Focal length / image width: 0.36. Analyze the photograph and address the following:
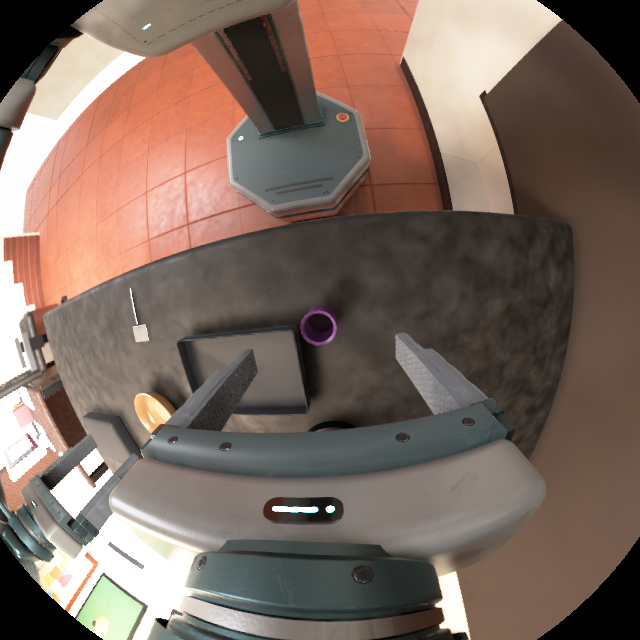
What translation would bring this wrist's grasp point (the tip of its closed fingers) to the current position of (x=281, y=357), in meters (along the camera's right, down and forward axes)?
(-0.066, 0.029, 0.162)

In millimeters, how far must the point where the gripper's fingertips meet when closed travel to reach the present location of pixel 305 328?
121

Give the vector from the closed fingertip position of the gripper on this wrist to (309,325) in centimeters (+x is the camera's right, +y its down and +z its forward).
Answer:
(-2.0, -2.3, 14.8)

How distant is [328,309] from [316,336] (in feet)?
0.140

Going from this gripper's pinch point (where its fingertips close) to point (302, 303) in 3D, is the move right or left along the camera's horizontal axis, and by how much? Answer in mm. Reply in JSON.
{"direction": "left", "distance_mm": 31}

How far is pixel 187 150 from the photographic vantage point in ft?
3.060

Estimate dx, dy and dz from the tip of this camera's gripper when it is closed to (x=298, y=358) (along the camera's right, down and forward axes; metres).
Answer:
(-0.036, 0.026, 0.133)

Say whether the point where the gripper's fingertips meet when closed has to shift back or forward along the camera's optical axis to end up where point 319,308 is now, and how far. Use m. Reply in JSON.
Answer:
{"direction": "forward", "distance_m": 0.118}

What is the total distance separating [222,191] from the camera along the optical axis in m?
0.990

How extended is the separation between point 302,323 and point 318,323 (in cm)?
5.1

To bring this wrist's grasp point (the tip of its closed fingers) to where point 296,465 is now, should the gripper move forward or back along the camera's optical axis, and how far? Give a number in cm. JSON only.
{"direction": "back", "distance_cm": 14.8}

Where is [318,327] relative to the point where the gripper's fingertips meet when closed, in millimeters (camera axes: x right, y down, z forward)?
(-6, -19, 150)

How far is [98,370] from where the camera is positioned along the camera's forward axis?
450mm

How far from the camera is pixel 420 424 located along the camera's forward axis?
0.221 ft

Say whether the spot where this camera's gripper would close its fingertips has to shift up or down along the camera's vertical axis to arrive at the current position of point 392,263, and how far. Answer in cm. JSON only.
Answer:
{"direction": "up", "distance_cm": 11.4}

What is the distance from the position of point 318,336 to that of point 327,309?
0.136 ft

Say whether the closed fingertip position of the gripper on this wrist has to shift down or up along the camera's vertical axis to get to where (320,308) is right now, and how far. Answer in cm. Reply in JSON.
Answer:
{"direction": "up", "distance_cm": 4.7}

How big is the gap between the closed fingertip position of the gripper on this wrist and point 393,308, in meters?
0.180

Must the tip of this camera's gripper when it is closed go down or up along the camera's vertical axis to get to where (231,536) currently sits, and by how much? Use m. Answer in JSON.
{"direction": "down", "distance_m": 0.018}

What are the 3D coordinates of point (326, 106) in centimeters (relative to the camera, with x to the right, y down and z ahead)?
(2.5, -82.3, 63.1)
